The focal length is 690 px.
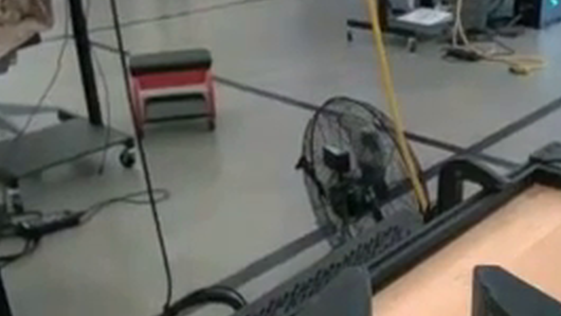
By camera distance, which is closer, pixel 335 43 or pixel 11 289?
pixel 11 289

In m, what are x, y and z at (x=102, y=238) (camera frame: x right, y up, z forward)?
(-0.612, -0.282, 2.468)

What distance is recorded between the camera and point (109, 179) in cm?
291.3

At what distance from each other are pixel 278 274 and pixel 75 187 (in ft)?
3.612

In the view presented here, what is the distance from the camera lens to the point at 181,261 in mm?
2284

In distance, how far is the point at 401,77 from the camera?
3.850 m

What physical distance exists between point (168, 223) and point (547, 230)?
1.979 m

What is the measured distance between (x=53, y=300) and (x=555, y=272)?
1.838 metres

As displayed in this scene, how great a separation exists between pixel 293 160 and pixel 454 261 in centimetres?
234.9

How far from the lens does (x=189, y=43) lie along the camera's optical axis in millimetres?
4639

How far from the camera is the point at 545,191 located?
73.5 cm

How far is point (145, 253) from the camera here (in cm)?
235.7

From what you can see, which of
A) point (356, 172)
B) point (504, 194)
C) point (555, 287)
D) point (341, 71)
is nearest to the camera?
point (555, 287)

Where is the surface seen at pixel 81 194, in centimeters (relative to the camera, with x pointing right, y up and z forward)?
(-77.5, -14.4, 280.0)

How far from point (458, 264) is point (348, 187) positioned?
1.263 metres

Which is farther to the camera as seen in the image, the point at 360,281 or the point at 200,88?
the point at 200,88

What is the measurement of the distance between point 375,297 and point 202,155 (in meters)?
2.539

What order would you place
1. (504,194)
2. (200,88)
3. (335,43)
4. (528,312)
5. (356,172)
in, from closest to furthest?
(528,312), (504,194), (356,172), (200,88), (335,43)

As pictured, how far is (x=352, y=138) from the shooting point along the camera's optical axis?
189.0 cm

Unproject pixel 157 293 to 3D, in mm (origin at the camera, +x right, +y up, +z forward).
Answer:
(-368, -415, 2139)

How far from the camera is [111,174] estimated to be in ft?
9.701

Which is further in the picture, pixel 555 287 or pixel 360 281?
pixel 555 287

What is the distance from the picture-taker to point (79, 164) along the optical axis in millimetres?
3067
